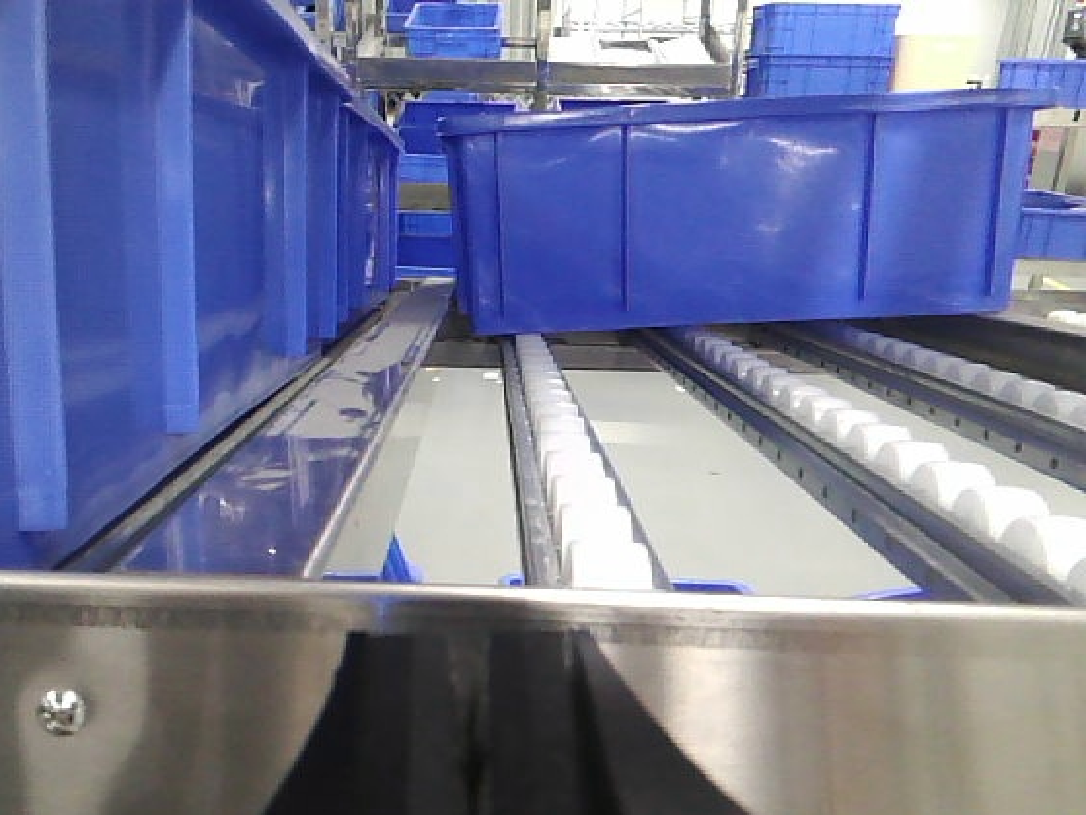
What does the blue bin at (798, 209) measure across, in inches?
6.5in

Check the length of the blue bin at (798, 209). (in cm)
42.9cm

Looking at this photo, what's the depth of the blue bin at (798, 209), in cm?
74.4cm

